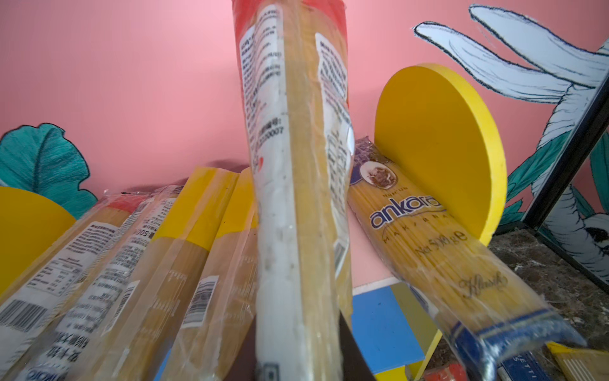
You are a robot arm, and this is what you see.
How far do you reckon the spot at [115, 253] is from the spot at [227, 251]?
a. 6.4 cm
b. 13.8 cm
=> b
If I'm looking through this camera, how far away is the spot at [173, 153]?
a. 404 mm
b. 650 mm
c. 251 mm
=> a
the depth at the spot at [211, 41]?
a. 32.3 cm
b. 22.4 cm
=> a
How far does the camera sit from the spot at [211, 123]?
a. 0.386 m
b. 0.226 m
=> a
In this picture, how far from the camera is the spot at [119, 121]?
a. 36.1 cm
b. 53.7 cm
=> a
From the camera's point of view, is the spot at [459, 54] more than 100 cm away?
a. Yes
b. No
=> b
